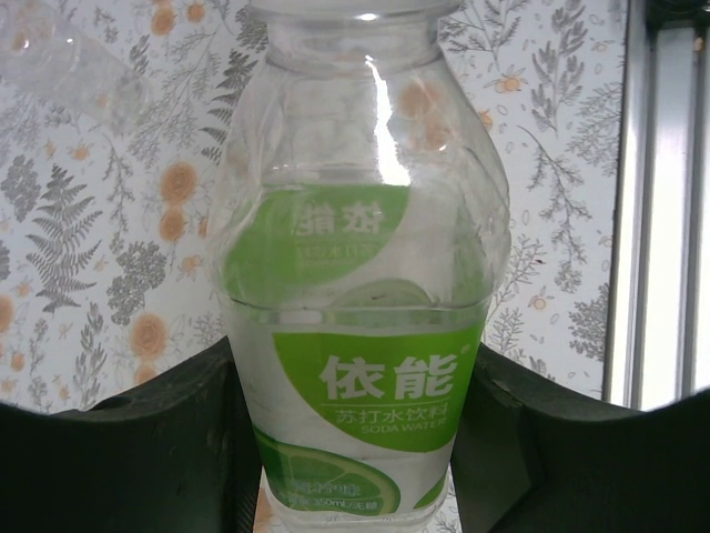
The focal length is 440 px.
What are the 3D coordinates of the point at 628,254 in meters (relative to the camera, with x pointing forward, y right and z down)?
(0.302, 0.195, -0.009)

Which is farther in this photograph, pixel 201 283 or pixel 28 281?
pixel 28 281

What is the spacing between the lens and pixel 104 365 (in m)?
0.41

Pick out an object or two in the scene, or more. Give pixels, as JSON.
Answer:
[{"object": "green-label bottle", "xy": [372, 267]}]

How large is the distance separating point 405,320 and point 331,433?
0.03 m

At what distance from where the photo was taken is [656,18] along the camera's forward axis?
0.31 m

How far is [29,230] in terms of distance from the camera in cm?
46.1

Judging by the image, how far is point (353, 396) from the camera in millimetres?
85

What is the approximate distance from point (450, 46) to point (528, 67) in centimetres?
6.5

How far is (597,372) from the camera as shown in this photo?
0.983ft

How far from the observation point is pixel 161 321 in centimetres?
40.2

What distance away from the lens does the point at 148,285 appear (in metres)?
0.41

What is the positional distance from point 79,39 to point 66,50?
0.02 m

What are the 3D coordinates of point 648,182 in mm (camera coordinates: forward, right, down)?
(304, 210, -60)

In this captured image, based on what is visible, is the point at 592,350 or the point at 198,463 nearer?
the point at 198,463

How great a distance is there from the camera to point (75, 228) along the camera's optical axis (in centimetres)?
44.3

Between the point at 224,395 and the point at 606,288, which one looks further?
the point at 606,288

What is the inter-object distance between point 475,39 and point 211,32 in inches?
9.97
